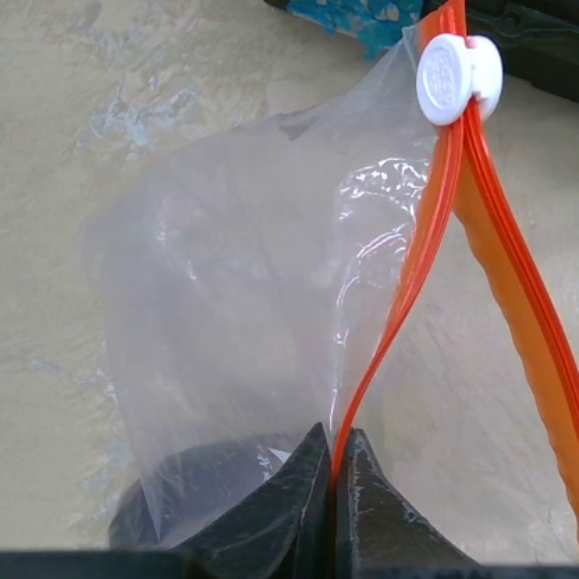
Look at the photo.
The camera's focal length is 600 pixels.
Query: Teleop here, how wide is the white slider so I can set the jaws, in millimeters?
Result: Maybe 15 millimetres.
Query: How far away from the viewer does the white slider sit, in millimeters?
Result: It's 102 millimetres away.
